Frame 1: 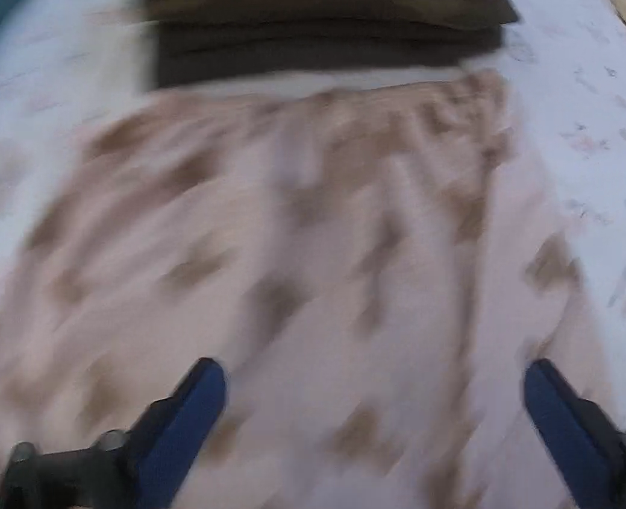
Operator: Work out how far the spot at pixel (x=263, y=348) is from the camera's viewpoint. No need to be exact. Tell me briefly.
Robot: Estimated at 197 millimeters.
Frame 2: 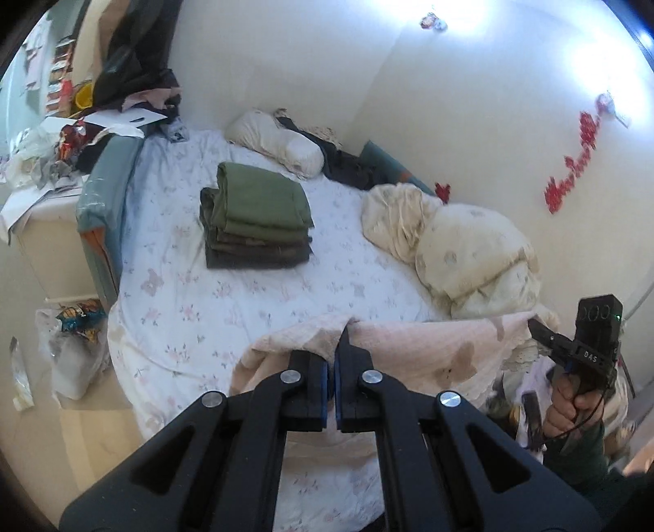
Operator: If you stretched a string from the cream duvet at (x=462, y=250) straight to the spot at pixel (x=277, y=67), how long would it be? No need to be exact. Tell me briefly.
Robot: Looks like 1474 millimeters.
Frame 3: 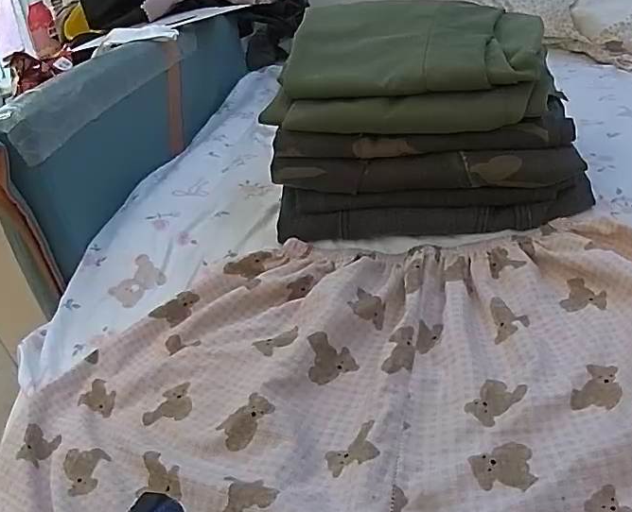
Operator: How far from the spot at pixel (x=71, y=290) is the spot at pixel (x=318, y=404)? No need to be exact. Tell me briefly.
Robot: About 344 millimeters, straight-line.
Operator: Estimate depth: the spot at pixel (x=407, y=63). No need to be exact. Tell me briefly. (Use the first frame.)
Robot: 262 millimeters, roughly.
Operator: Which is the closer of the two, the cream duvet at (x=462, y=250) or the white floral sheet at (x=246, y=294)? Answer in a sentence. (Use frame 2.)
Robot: It looks like the white floral sheet is nearer.
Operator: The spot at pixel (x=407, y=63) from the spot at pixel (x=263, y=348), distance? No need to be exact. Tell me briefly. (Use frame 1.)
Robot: Somewhere around 235 millimeters.
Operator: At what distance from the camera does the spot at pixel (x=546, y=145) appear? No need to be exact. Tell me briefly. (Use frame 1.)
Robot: 248 millimeters from the camera.
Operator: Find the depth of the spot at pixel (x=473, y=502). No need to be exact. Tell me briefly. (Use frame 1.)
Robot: Somewhere near 167 millimeters.
